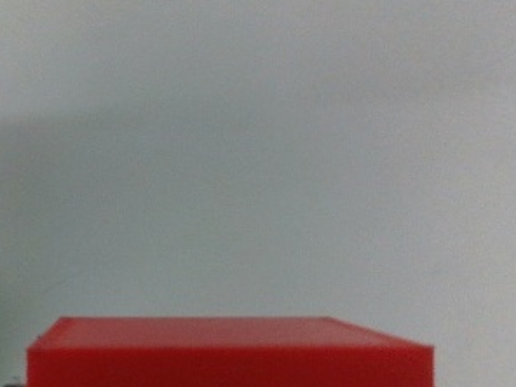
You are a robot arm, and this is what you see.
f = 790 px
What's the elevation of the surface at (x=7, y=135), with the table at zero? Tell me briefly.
Its height is 0.0 cm.

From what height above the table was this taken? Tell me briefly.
The camera is at 25.5 cm.

